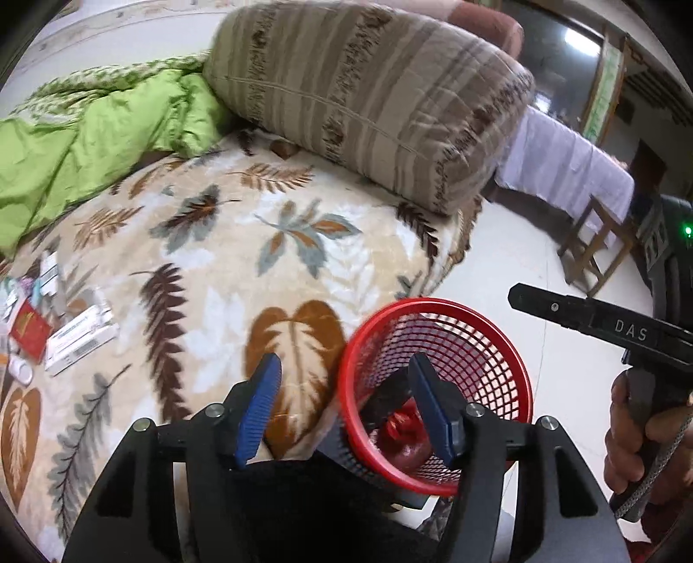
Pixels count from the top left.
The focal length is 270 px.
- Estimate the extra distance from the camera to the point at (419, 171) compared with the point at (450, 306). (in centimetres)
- About 8.6 cm
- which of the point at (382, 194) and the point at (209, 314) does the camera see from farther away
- The point at (382, 194)
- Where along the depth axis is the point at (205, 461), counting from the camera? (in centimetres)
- About 5.1 cm
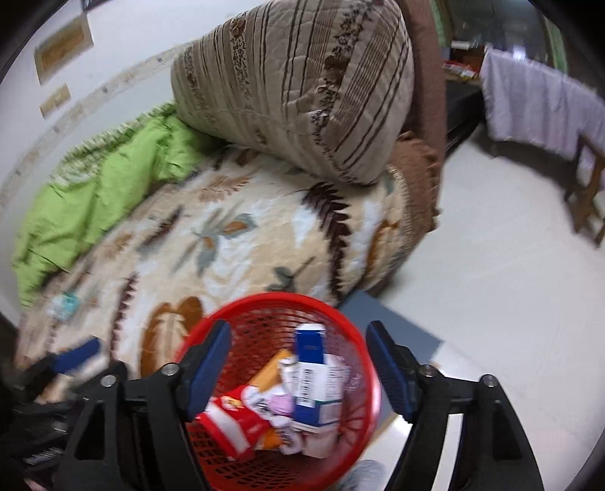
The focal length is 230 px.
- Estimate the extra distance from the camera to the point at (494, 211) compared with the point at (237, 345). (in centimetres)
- About 49.0 cm
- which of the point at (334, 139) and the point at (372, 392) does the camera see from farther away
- The point at (334, 139)
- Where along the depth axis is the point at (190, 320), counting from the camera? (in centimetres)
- About 26.4 cm
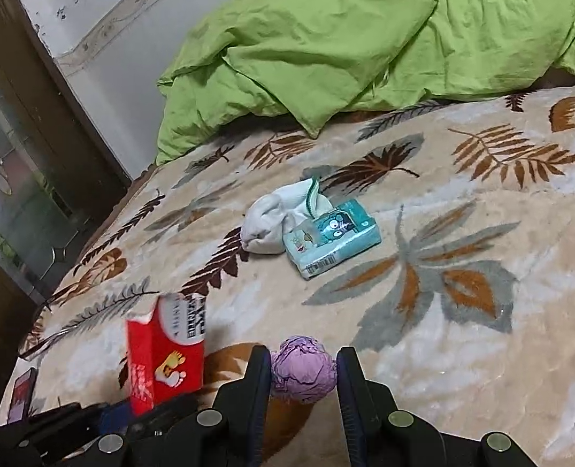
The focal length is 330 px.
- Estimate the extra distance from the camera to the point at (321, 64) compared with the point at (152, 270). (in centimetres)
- About 8.0 cm
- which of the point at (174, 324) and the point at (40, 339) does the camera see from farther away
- The point at (40, 339)
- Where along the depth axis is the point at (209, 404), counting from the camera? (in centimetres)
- About 20.7 cm
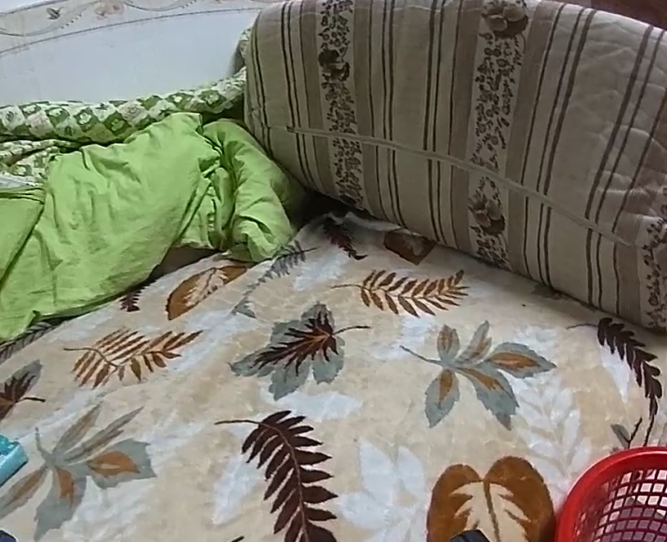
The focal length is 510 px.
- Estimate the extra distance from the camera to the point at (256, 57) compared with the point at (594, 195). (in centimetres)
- About 33.4 cm
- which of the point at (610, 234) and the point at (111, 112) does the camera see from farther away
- The point at (111, 112)
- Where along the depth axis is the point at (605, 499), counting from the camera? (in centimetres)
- About 31.8 cm
